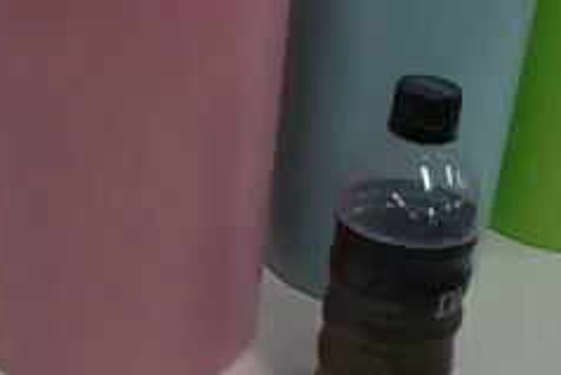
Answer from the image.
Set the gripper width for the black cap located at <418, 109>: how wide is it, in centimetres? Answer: 3.0 centimetres
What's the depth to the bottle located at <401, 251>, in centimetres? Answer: 40.5 centimetres
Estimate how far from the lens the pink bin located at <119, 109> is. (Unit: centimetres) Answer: 39.8 centimetres
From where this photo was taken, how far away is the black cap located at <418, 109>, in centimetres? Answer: 39.9 centimetres
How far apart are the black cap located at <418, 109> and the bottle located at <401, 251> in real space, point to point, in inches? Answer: 2.4 inches
